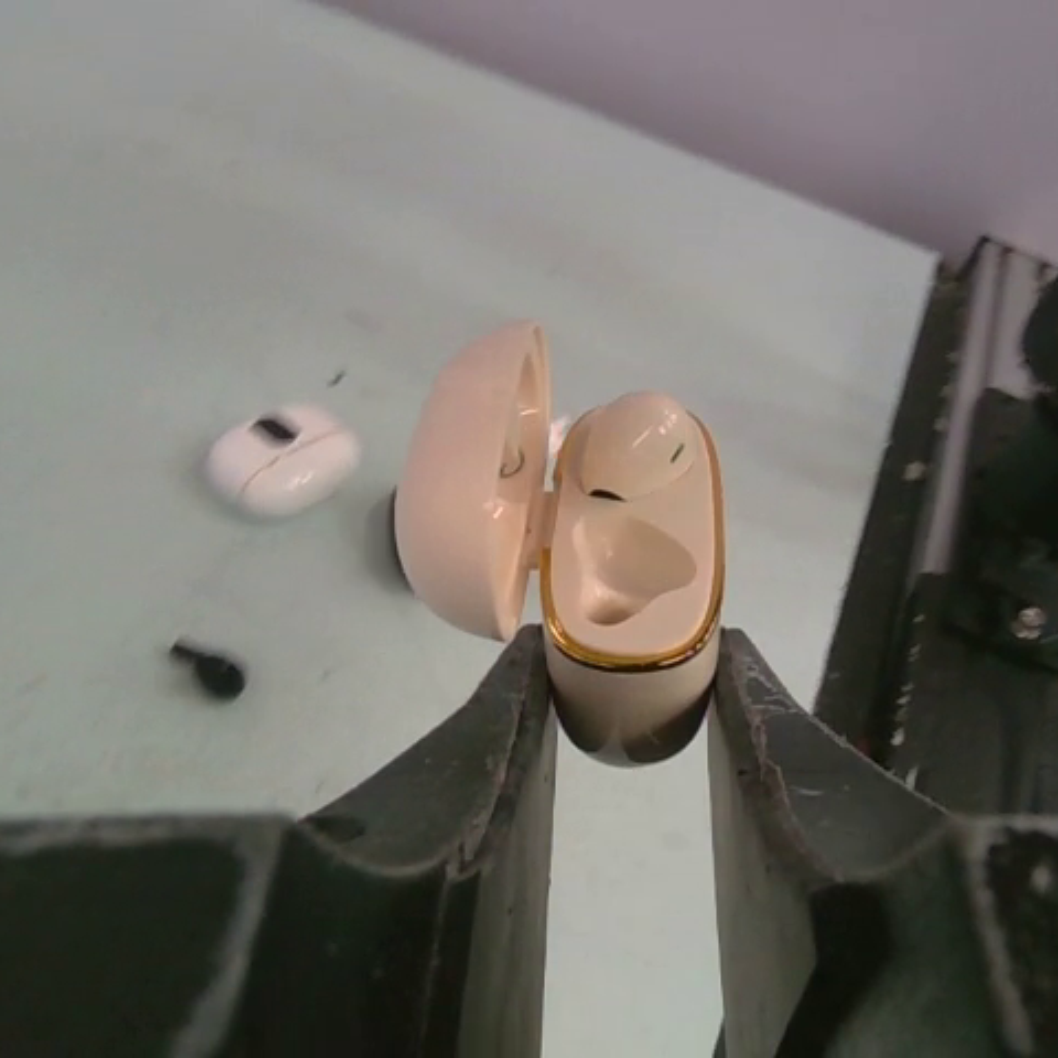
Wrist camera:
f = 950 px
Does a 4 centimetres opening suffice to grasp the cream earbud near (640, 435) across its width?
yes
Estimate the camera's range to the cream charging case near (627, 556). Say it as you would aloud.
twelve centimetres
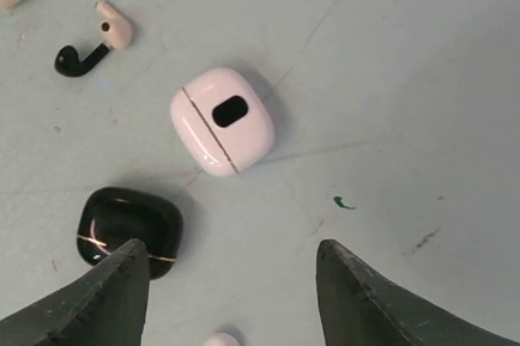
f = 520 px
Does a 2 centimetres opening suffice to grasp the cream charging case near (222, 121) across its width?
no
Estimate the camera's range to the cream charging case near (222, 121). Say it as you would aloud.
twenty-six centimetres
